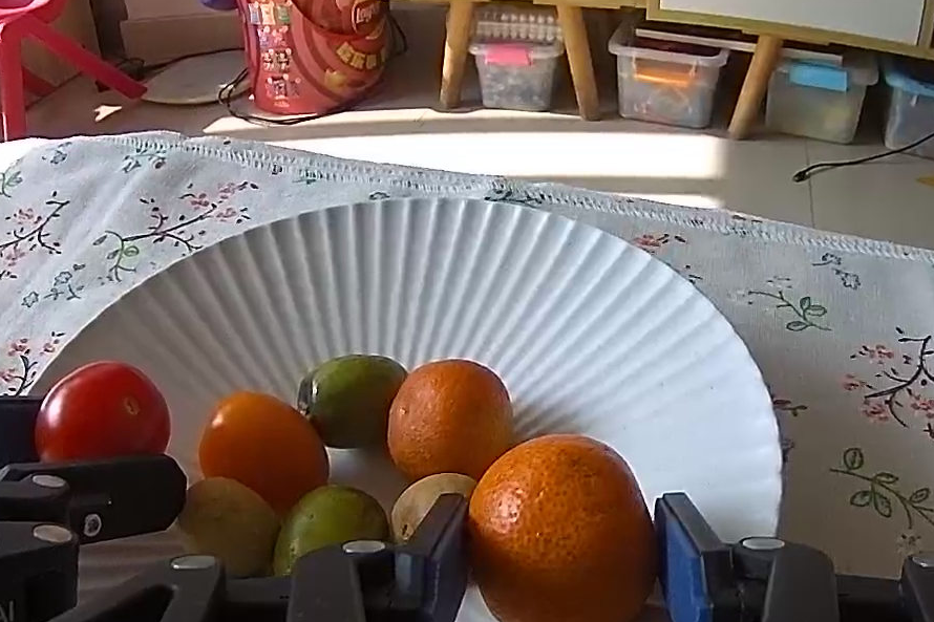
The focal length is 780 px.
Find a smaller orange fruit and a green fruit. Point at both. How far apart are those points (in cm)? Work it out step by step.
Smaller orange fruit: pixel (452, 420), depth ≈ 19.5 cm
Green fruit: pixel (347, 395), depth ≈ 21.2 cm
Difference in the image plane ≈ 3.2 cm
Depth difference = 21.2 − 19.5 = 1.7 cm
Total distance = √(difference in the image plane² + depth difference²) = √(3.2² + 1.7²) = 3.6 cm
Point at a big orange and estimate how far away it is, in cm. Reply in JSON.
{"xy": [564, 552], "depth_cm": 12.0}
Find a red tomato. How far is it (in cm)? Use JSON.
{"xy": [103, 410], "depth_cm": 15.9}
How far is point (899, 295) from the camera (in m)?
0.30
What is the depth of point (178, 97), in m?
1.26
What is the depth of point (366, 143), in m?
1.10
